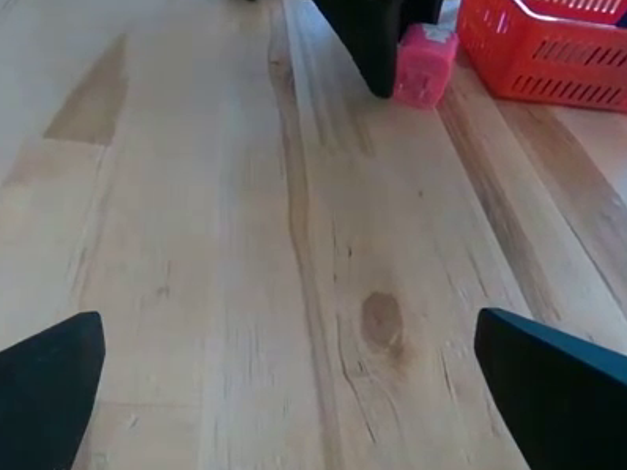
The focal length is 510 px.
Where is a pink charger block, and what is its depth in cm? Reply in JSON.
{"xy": [426, 54], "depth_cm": 29.1}
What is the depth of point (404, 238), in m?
0.227
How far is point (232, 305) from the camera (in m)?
0.189
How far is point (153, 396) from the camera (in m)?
0.160
